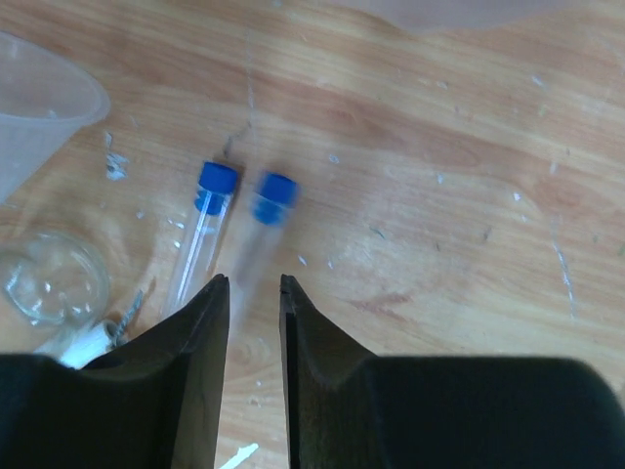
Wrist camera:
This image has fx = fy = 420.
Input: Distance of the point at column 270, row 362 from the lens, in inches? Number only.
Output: 6.8
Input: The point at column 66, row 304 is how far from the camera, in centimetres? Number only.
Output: 15.2
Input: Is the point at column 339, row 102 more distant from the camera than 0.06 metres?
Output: Yes.
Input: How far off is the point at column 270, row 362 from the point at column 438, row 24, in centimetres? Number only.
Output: 14.0
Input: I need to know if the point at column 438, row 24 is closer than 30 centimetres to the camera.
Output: Yes.
